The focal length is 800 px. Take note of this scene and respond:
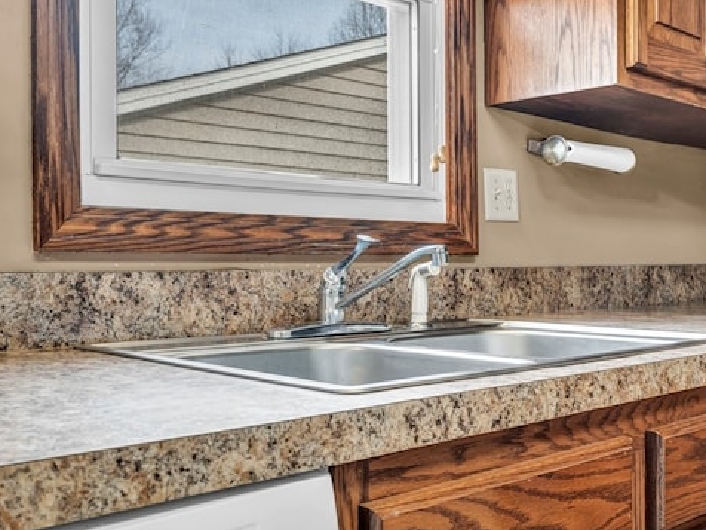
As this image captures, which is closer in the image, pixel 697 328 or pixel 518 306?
pixel 697 328

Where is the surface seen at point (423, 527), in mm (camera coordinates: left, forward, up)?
(-65, 732, -241)

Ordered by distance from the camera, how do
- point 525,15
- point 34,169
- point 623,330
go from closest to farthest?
point 34,169 < point 623,330 < point 525,15

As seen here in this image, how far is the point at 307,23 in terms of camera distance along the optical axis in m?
1.56

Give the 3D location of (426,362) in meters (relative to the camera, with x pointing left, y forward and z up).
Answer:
(-0.11, 1.15, -0.14)

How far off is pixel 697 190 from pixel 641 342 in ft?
4.19

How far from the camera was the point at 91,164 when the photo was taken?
120cm

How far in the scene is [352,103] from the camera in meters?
1.64

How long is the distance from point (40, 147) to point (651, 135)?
1.59 meters

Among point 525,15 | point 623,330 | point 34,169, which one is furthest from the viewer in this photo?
point 525,15

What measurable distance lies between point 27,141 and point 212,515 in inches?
29.0

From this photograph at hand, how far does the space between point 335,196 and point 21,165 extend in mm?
576

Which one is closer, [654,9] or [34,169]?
[34,169]

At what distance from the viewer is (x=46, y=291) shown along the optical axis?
1.11 m

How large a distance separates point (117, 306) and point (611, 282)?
1298mm

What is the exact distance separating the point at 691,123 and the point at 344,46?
93cm

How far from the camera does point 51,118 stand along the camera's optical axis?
3.68ft

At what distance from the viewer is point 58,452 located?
527 millimetres

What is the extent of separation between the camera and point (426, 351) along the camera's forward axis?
3.71 feet

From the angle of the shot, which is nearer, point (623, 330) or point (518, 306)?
point (623, 330)

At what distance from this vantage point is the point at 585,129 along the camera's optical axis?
6.44ft

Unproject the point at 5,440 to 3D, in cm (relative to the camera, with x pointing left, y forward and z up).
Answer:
(24, 56, -12)

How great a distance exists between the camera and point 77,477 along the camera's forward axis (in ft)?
1.71
